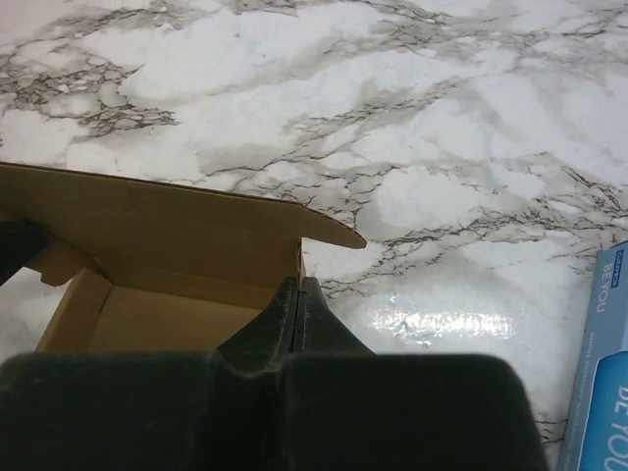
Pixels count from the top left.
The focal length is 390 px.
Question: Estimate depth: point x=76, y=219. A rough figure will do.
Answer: 15 centimeters

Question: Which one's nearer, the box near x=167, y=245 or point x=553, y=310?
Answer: the box near x=167, y=245

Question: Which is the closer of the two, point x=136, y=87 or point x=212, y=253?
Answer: point x=212, y=253

